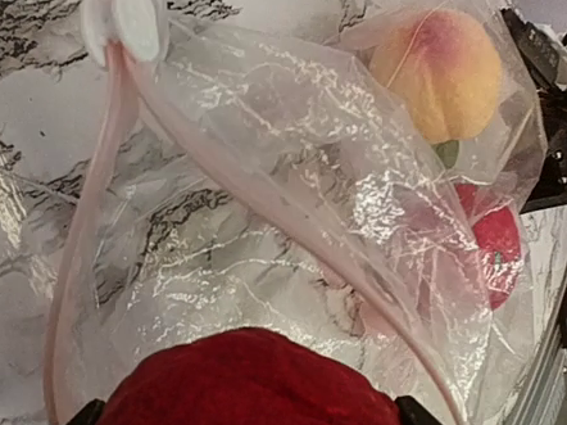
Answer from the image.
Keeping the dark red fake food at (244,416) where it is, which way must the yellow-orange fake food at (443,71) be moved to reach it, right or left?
left
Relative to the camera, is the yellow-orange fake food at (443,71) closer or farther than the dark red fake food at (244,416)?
farther
